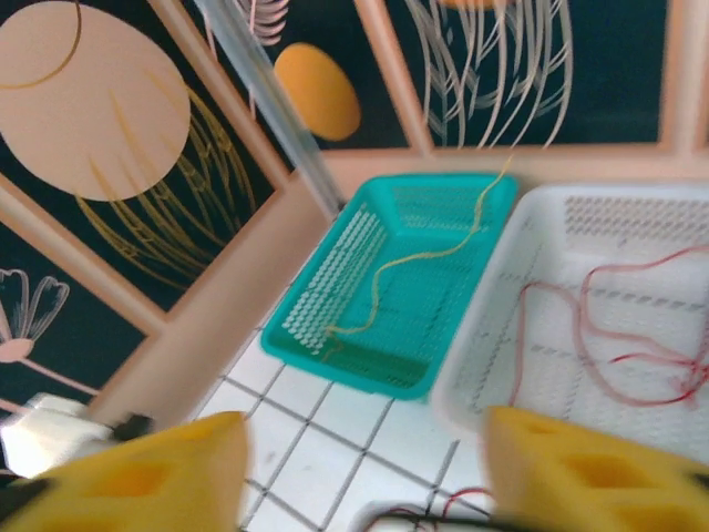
Tell me the distance between the camera and the white basket near (x=478, y=321). Answer in a sentence.

The z-distance from the camera to the white basket near (x=478, y=321) is 0.478 m.

Tell me which way, left or right, the TCP should go for the white basket near (x=478, y=321). Answer in a sentence.

Measured against the claw, the white basket near (x=478, y=321) lies right.

